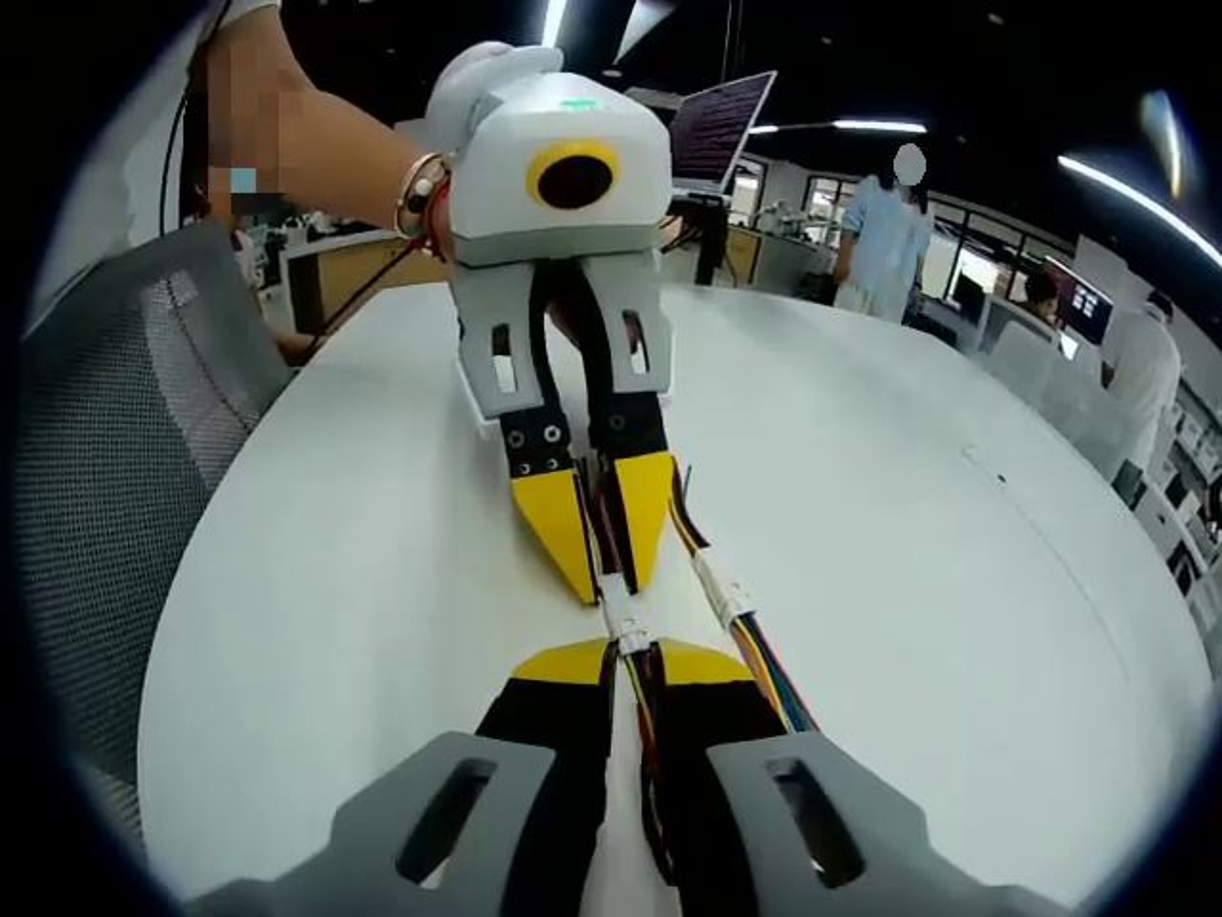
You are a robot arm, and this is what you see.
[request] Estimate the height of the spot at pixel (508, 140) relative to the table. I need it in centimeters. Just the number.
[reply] 14.1
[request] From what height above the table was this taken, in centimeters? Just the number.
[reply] 12.5
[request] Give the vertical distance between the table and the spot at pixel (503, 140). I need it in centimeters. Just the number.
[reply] 14.1
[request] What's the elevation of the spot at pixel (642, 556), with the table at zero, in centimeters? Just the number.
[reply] 1.7
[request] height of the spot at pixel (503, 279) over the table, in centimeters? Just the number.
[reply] 9.2
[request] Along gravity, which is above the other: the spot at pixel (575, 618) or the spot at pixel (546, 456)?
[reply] spot at pixel (546, 456)
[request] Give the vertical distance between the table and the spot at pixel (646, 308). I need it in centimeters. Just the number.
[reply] 8.3
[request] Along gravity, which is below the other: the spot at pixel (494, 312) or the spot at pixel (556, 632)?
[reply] spot at pixel (556, 632)
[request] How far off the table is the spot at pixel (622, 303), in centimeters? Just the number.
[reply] 8.4
